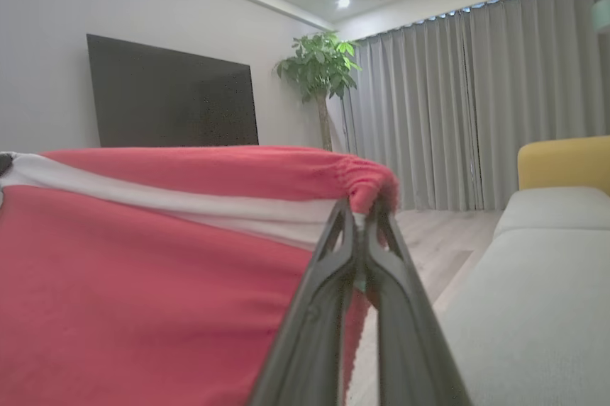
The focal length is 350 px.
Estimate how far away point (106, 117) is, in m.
2.036
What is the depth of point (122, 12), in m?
2.211
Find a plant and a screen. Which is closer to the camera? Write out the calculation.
Plant: at (318, 66), depth ≈ 335.3 cm
Screen: at (174, 98), depth ≈ 239.2 cm
Compare the depths: 239.2 < 335.3
Closer: screen
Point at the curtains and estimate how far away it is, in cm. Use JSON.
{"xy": [506, 108], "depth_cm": 337.1}
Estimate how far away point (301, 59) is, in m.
3.411
